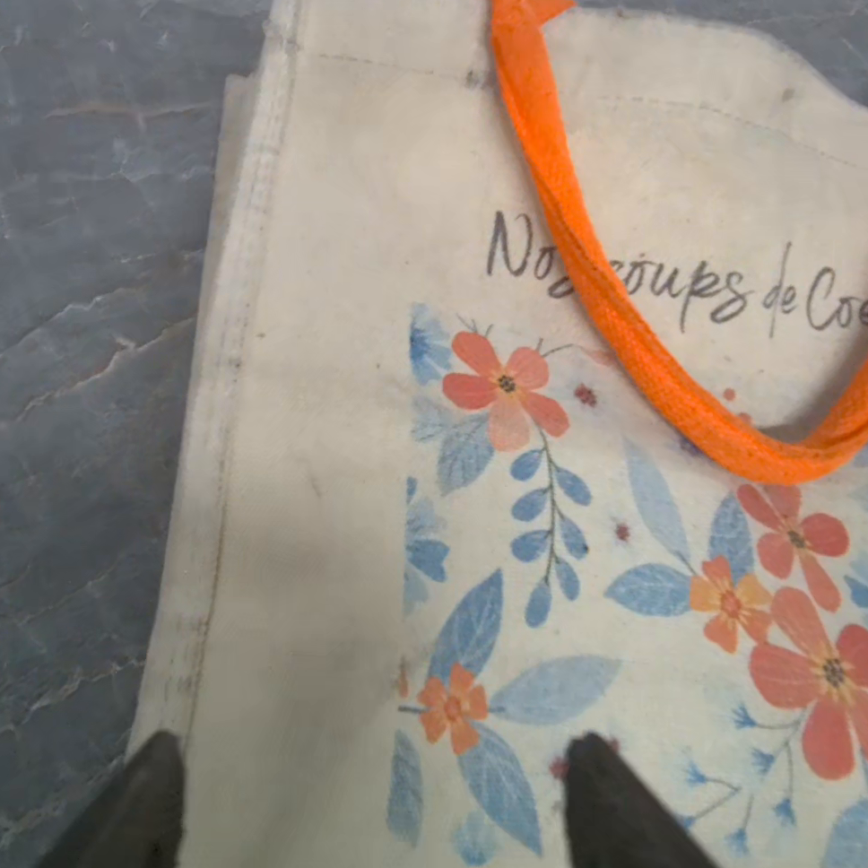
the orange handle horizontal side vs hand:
Right
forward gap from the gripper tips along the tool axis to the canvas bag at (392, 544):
71 millimetres
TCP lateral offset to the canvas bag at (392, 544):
Right: 4 millimetres
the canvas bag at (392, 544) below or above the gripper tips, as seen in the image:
Above
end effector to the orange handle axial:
96 millimetres
